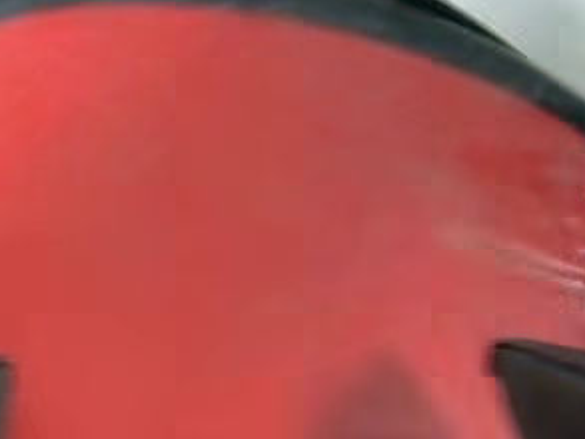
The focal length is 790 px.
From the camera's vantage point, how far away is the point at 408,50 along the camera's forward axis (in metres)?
0.191

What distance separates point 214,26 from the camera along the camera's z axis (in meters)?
0.173

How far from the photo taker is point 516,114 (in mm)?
176

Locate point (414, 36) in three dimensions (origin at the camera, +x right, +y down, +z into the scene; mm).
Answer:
(27, -41, 186)

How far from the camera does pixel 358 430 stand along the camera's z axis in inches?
4.49

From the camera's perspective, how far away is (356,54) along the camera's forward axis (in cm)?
18.0

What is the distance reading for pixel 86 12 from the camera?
16.5cm

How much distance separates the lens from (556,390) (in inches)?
3.67

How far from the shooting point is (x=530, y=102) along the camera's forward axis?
0.624 feet

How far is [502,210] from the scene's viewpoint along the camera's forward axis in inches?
6.46
